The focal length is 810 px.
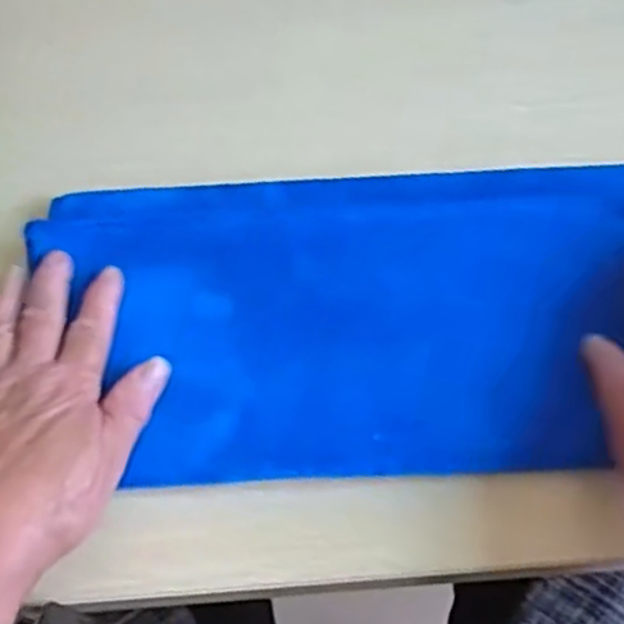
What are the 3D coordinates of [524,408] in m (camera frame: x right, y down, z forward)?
(0.100, 0.046, 0.387)

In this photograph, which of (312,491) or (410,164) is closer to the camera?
(312,491)

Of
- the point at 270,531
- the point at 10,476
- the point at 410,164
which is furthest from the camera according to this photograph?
the point at 410,164

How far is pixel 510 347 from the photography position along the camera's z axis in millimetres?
399

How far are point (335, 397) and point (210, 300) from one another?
8.3 centimetres

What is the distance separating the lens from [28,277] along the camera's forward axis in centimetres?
42.2

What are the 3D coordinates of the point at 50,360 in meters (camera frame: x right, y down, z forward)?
(-0.124, 0.023, 0.380)

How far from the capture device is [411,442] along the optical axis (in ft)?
1.250

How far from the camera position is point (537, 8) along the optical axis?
0.535 m

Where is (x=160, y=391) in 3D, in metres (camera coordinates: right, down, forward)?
(-0.072, 0.038, 0.386)

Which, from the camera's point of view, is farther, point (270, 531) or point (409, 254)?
point (409, 254)

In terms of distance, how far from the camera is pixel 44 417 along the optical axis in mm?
351

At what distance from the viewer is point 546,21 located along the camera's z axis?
52.9 cm

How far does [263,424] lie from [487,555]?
11.8 cm

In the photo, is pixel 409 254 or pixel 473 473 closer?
pixel 473 473

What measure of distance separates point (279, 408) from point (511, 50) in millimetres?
278

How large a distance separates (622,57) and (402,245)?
0.208 m

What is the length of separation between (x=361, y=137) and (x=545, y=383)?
0.187 m

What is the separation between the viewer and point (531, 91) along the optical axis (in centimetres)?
49.3

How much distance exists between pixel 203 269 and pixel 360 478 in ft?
0.453

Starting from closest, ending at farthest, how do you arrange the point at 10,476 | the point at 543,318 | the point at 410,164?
the point at 10,476
the point at 543,318
the point at 410,164

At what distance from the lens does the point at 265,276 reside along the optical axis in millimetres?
423

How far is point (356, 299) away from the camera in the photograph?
16.28 inches
